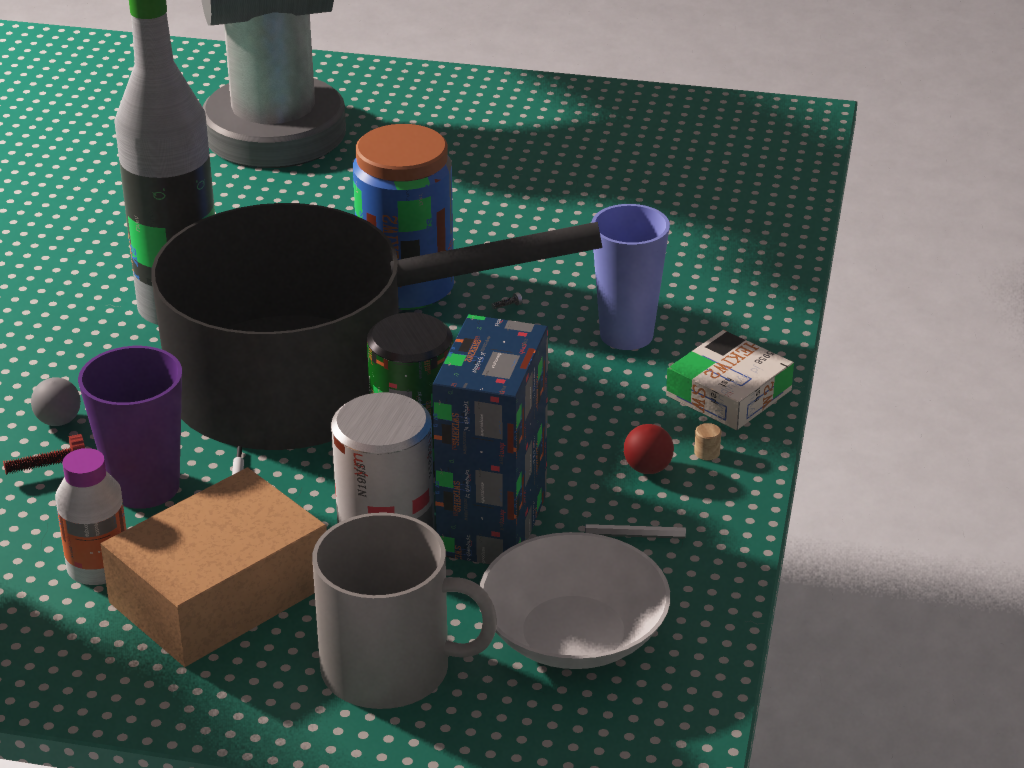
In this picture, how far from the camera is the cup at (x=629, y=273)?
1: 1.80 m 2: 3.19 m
1
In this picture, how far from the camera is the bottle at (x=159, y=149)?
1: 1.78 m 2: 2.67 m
1
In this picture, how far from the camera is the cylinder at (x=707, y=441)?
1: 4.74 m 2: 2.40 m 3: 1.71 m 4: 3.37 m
3
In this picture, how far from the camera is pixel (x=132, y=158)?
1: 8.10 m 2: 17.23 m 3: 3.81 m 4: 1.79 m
4
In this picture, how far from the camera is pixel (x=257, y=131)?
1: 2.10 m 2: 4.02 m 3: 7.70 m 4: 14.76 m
1
